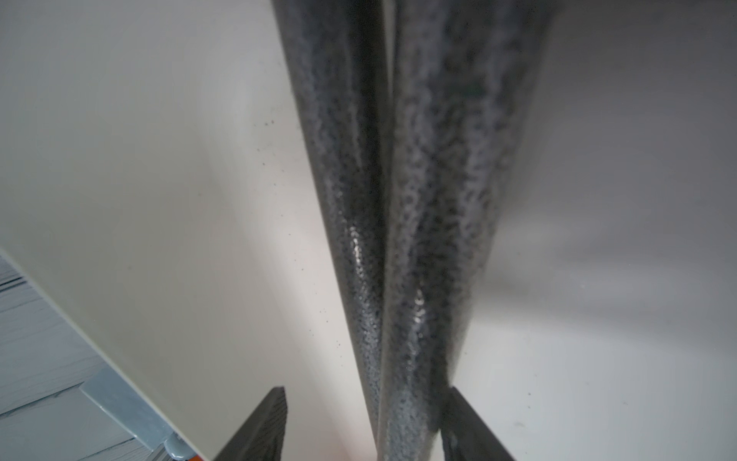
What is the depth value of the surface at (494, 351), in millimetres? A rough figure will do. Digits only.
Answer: 115
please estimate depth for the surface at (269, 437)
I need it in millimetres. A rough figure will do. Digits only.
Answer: 76
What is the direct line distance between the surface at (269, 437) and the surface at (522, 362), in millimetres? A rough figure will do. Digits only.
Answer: 101
